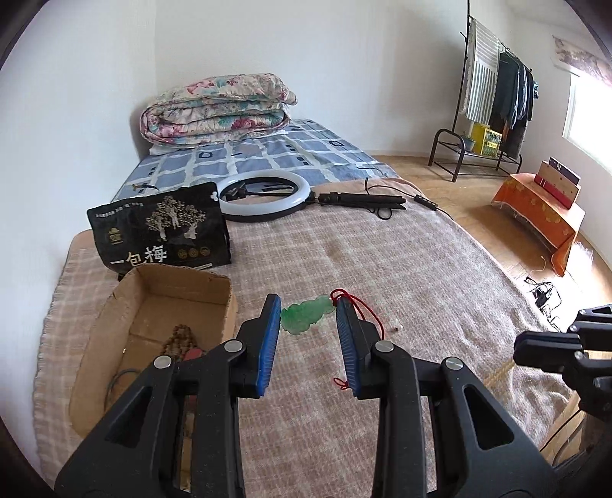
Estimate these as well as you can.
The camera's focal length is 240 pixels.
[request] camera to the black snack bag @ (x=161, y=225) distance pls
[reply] 0.309 m.
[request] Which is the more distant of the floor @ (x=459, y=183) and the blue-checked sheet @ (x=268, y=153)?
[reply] The floor.
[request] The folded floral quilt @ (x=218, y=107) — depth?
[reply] 0.888 m.
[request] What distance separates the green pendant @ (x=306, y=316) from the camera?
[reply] 0.120 m.
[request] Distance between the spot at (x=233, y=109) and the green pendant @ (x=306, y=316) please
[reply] 1.076 m.
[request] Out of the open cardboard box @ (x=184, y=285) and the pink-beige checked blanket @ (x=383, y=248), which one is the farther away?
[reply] The pink-beige checked blanket.
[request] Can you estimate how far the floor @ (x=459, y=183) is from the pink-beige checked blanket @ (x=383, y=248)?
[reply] 1.677 m.
